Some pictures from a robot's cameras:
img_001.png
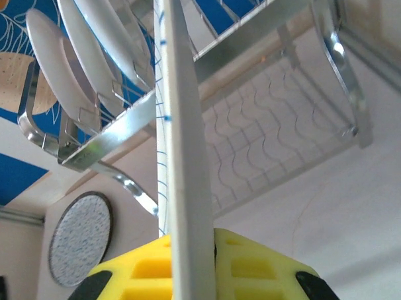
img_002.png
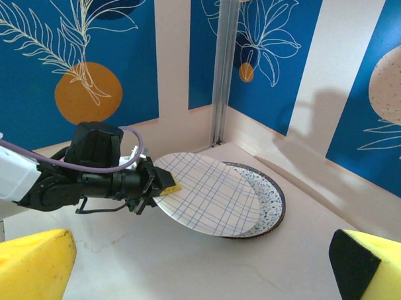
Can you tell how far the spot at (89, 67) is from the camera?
Approximately 60.7 cm
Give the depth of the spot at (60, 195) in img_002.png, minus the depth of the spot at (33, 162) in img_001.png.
-43.2 cm
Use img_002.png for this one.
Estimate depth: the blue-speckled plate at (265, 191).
Approximately 68.5 cm
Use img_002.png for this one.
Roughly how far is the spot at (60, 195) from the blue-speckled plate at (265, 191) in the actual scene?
Approximately 49.5 cm
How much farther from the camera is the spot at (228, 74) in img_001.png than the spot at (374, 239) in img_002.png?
64.1 cm
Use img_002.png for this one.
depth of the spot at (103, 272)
Approximately 50.5 cm
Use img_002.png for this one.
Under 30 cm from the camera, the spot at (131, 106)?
No
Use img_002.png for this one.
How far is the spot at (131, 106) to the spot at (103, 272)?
Approximately 42.1 cm
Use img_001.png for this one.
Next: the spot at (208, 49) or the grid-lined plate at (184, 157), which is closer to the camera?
The grid-lined plate at (184, 157)
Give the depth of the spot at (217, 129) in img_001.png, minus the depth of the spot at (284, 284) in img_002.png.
13.9 cm
